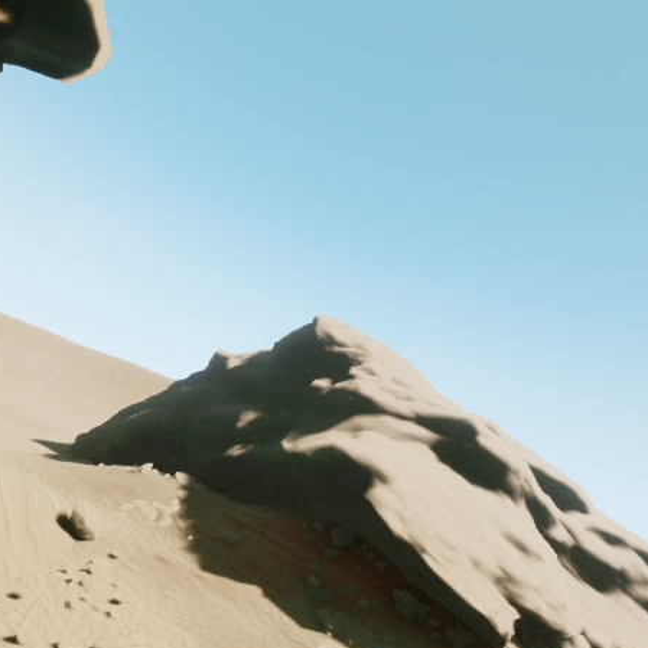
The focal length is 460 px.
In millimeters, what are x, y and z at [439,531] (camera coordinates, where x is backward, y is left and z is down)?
(-21985, -5357, 9868)

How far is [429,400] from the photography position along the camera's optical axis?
123 ft

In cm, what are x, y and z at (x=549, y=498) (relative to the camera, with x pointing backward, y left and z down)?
(-3136, -1472, 1163)

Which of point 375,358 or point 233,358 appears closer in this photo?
point 375,358

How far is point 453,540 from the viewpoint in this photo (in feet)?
71.5

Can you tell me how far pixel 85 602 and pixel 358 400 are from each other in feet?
76.5

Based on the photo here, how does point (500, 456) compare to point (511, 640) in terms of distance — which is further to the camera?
point (500, 456)

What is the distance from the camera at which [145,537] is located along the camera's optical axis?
21.8 m

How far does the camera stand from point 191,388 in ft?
144

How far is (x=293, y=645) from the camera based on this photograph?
52.9ft

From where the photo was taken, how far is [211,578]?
19.3 meters

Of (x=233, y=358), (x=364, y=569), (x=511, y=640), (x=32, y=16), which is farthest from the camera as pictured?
(x=233, y=358)

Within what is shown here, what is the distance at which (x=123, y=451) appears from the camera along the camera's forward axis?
3703cm

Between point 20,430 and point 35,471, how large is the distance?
20.2m

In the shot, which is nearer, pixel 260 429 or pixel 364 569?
pixel 364 569

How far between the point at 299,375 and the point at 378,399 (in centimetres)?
980

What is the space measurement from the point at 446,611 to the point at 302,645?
25.2ft

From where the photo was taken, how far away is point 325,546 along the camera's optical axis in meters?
23.8

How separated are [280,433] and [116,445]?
1451 centimetres

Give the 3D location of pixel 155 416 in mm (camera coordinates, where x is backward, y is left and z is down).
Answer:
(-39849, 15121, 8316)

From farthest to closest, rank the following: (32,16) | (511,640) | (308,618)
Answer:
(511,640), (308,618), (32,16)

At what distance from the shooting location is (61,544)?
18.3 meters

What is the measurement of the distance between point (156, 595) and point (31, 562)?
15.6 ft
